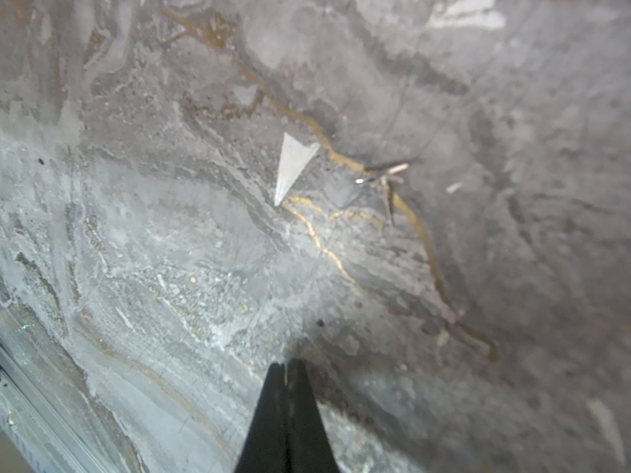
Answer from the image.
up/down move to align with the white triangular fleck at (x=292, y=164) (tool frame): Up 6.0cm.
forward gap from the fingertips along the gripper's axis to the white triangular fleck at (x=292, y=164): 1.5cm.
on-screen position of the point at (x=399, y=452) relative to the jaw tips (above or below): Below.
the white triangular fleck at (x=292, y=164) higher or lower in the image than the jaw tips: Higher.
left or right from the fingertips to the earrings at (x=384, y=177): Right.
